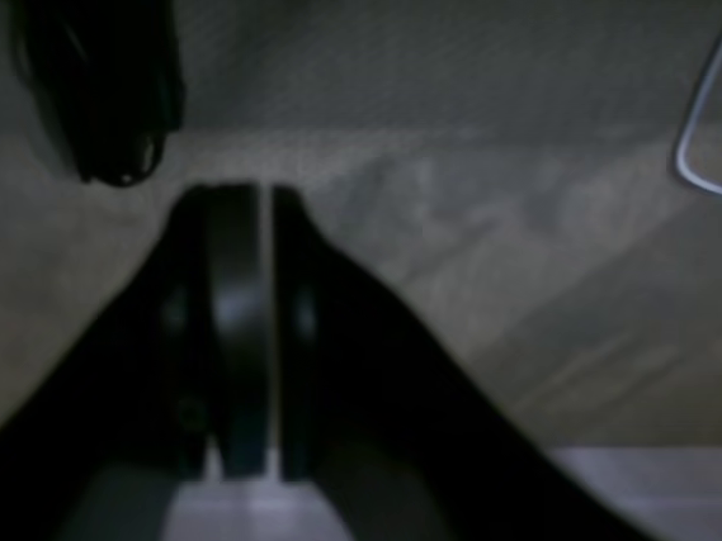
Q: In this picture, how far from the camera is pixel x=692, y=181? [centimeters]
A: approx. 74.5 centimeters
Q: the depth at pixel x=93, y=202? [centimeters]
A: approx. 67.5 centimeters
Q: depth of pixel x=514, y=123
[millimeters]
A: approx. 670 millimeters
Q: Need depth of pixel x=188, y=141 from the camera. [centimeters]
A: approx. 63.2 centimeters
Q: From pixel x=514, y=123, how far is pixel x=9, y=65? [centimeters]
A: approx. 45.2 centimeters
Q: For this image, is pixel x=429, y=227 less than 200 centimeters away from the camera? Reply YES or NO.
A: YES
